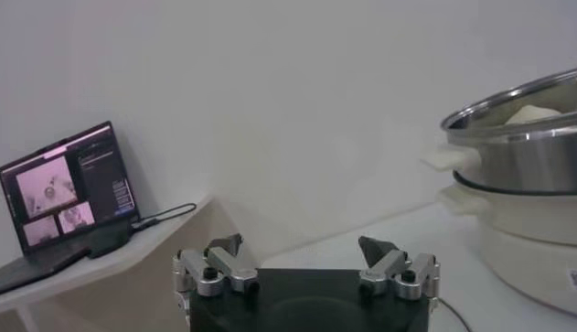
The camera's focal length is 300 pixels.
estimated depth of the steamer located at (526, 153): 28.7 cm
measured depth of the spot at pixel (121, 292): 84.0 cm
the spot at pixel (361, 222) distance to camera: 72.9 cm
